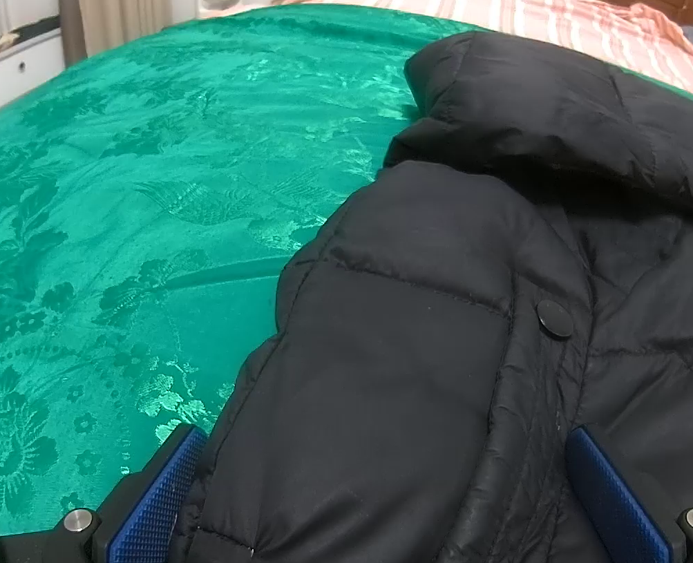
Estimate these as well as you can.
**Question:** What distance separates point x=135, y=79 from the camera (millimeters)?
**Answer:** 439 millimeters

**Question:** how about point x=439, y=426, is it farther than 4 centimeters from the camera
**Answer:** Yes

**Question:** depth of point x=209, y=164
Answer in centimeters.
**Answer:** 25.4 centimeters

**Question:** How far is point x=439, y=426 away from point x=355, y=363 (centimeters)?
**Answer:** 2.7 centimeters

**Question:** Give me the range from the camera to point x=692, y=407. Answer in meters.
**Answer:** 0.102 meters

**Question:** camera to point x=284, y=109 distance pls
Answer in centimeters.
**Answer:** 33.4 centimeters

